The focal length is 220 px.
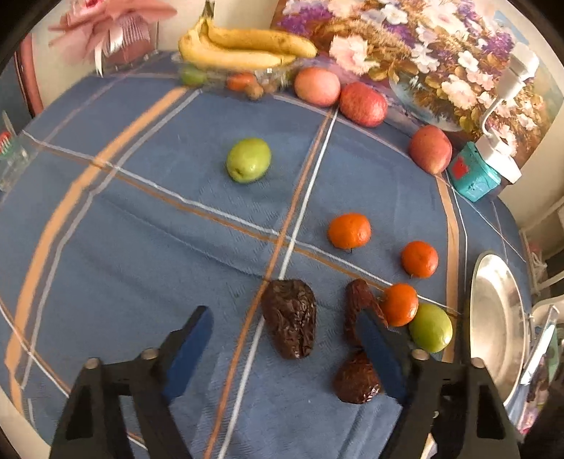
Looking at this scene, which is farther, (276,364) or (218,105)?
(218,105)

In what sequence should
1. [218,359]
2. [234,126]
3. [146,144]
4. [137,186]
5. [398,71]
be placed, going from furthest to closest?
[398,71] > [234,126] > [146,144] > [137,186] > [218,359]

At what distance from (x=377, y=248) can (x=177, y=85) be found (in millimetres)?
375

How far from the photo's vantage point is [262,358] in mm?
137

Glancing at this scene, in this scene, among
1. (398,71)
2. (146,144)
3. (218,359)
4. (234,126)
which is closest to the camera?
(218,359)

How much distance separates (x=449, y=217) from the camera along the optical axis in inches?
9.88

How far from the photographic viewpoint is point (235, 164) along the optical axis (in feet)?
0.61

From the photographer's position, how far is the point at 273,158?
229 mm

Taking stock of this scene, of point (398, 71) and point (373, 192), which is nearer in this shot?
point (373, 192)

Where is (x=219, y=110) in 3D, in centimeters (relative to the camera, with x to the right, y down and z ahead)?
(-8.2, -16.0, 25.7)

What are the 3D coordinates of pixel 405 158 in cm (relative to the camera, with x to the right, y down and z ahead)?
(19.0, -11.3, 29.6)

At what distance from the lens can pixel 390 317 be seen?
0.15m

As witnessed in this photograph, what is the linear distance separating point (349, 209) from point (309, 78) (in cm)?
21.4

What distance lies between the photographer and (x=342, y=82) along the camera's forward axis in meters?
0.32

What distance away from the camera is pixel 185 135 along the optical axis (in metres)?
0.22

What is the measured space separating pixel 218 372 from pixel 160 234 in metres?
0.12

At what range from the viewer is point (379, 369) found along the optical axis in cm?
7.9

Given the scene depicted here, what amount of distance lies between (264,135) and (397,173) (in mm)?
182

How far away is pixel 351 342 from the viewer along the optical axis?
5.73 inches

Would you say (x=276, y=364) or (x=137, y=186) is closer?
(x=276, y=364)

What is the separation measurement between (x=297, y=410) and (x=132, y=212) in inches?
8.30

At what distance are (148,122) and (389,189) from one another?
1.036ft

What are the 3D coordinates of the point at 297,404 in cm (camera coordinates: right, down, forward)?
(1.1, 12.5, 12.3)
